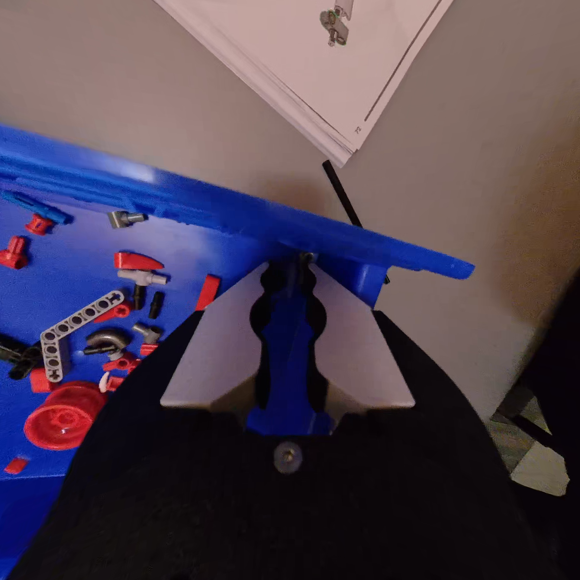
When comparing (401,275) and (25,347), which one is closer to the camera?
(25,347)

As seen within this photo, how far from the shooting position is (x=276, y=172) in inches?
5.58

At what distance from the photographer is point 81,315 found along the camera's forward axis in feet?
0.43

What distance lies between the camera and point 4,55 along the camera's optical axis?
10.1 centimetres

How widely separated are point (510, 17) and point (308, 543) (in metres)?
0.26

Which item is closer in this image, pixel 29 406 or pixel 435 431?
pixel 435 431

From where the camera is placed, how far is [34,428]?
13.1cm

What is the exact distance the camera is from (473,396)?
25.5 centimetres

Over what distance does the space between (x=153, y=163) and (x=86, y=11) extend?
0.196ft

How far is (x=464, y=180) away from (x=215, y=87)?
0.561 feet

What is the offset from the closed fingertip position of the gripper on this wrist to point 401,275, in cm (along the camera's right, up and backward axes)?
(8.5, -0.4, -3.3)

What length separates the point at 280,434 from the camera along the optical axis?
171 millimetres

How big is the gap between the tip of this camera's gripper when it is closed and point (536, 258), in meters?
0.23

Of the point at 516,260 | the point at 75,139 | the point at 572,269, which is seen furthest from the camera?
the point at 572,269

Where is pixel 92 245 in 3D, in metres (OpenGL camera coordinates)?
(-0.104, 0.023, -0.128)

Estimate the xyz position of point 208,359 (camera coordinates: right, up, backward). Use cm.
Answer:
(-2.5, -2.2, -7.6)

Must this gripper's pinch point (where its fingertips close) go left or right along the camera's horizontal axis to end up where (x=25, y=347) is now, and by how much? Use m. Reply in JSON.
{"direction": "left", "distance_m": 0.144}

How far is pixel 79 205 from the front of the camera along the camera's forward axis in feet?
0.40

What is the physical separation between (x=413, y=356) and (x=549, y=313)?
0.903ft

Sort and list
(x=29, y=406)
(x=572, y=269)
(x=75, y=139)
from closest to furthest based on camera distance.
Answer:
(x=75, y=139)
(x=29, y=406)
(x=572, y=269)

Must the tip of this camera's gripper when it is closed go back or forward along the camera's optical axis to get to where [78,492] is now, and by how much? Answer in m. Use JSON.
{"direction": "back", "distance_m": 0.105}

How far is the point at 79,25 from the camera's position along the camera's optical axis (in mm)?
104

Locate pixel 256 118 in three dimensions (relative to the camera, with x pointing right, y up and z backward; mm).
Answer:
(-18, 92, -131)

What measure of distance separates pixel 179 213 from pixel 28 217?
98 mm

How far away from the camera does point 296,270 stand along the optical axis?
0.522 feet

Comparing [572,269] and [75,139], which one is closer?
[75,139]

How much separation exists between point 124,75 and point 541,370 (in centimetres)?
41.0
